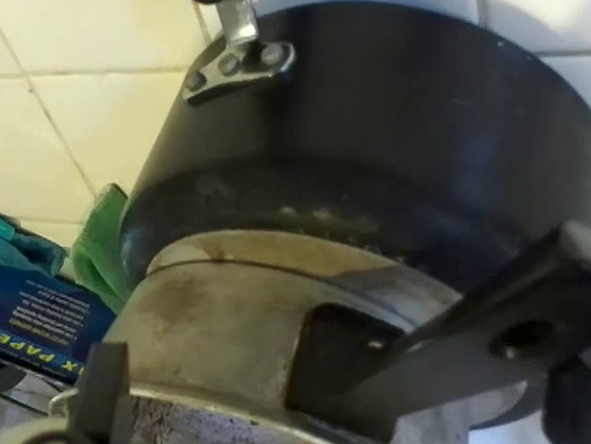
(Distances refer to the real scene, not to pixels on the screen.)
Q: How far is it from the point at (375, 163) over to the point at (4, 126)?
A: 27.1 centimetres.
Q: Of the point at (470, 264) and the point at (17, 163), which has the smaller depth?
A: The point at (470, 264).
Q: What distance is the point at (148, 239) from the camera at?
A: 28.2 centimetres.
Q: Can you measure the point at (376, 65) to the point at (150, 97)?
A: 15.0 centimetres.
Q: Estimate the true distance between the point at (470, 264) and the point at (148, 239).
A: 11.4 centimetres.
Q: Estimate depth: the point at (150, 97).
A: 37.6 centimetres.
Q: Distance of the point at (4, 126) from the lens?
A: 43.0 centimetres.
